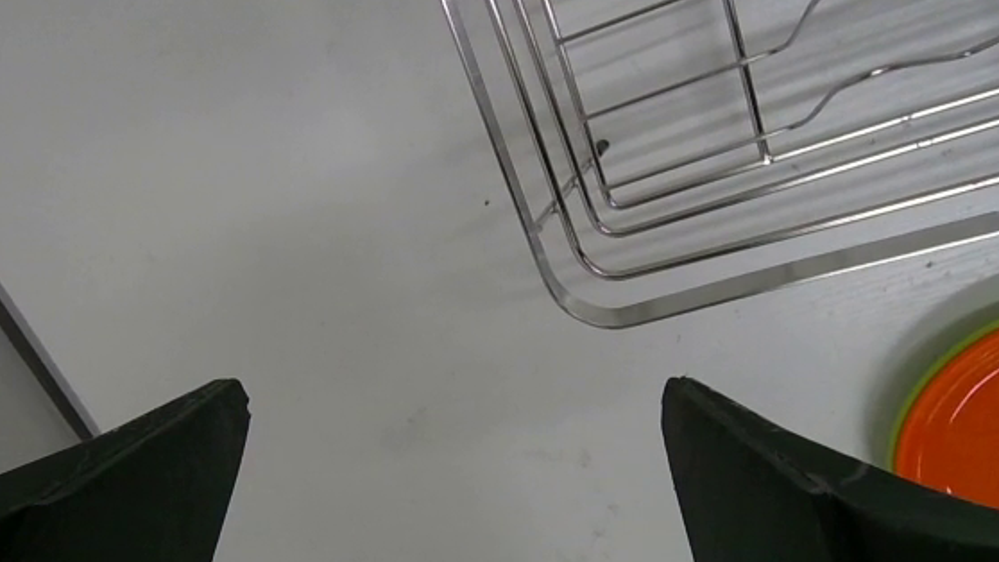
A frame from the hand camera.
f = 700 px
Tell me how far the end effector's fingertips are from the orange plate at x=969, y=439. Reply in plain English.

The gap is 0.291 m.

